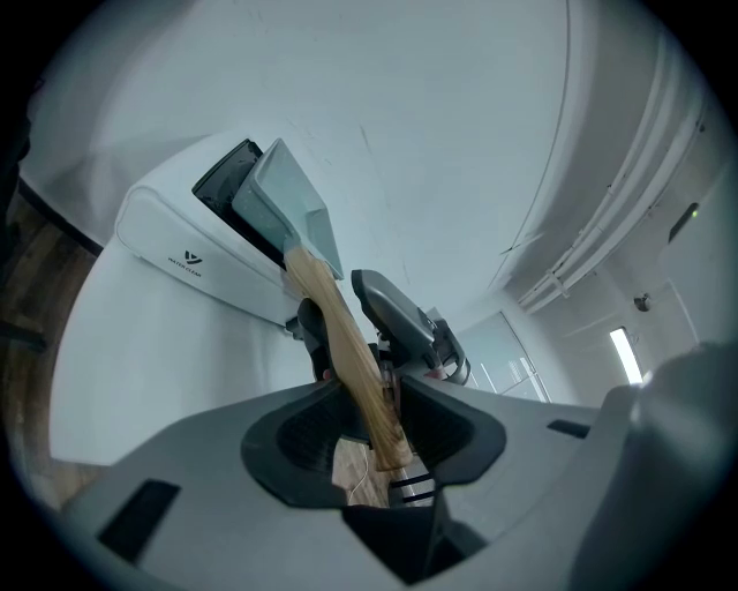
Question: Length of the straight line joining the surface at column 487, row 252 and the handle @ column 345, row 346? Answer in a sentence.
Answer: They're about 62.6 inches apart.

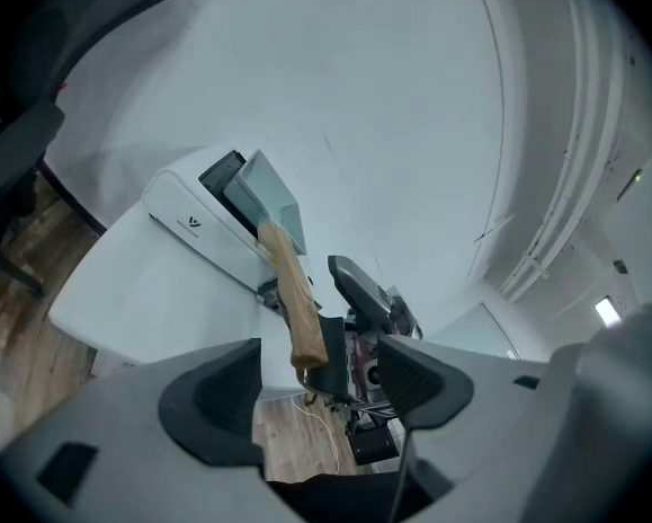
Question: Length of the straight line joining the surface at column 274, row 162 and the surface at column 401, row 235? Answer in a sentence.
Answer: They're about 31.0 inches apart.

